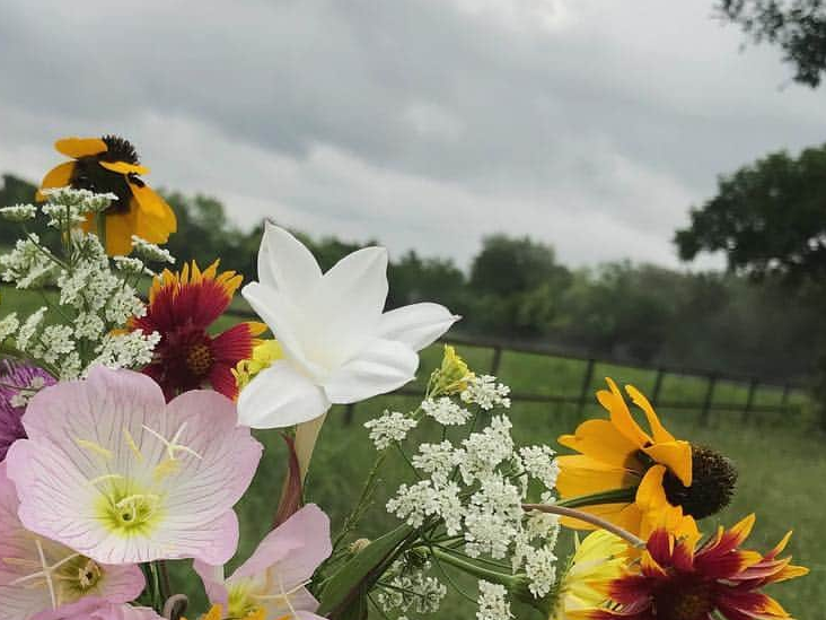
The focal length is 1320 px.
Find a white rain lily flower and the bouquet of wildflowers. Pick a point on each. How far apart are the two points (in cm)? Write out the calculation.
White rain lily flower: at (330, 332), depth ~ 32.4 cm
Bouquet of wildflowers: at (156, 533), depth ~ 30.4 cm
Difference across the image ~ 6.4 cm
Depth difference = 32.4 - 30.4 = 2.0 cm
Total distance = sqrt(difference across the image**2 + depth difference**2) = sqrt(6.4**2 + 2.0**2) = 6.7 cm
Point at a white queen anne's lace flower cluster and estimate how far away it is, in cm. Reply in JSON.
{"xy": [479, 489], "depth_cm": 32.4}
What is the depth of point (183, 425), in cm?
31.9
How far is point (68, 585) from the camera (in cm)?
30.9
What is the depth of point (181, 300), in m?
0.349
